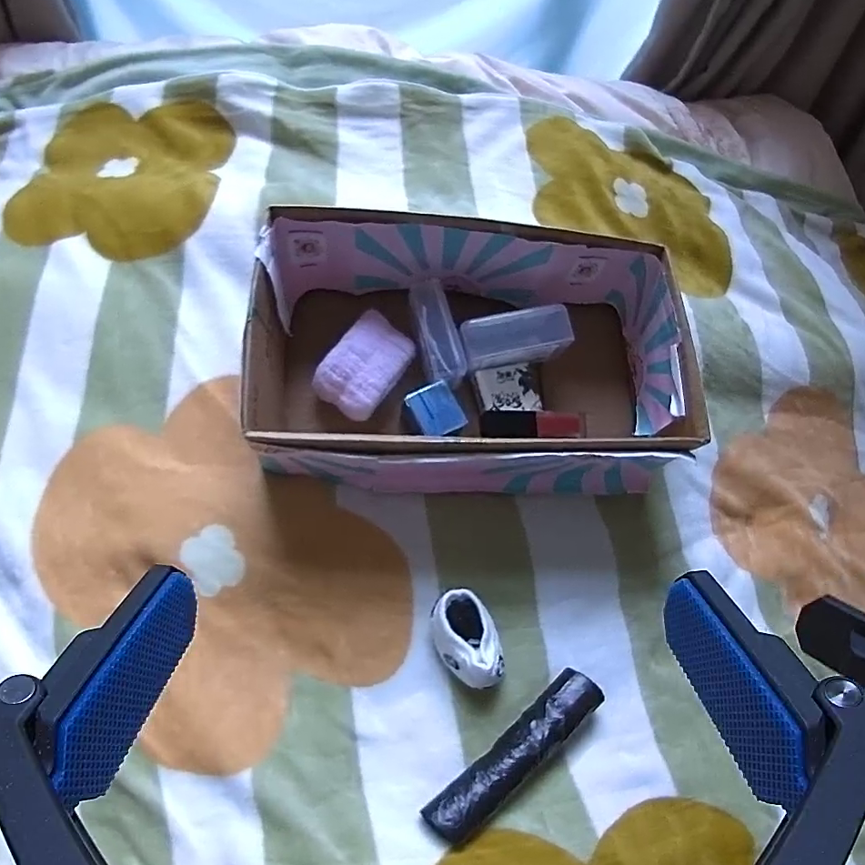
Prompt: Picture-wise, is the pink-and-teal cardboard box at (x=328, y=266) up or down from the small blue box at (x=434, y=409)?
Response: Up

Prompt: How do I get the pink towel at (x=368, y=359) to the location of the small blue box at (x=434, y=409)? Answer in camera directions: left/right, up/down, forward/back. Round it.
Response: Right by 2 inches; down by 1 inch; back by 0 inches

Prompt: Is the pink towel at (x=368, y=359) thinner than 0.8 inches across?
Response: No

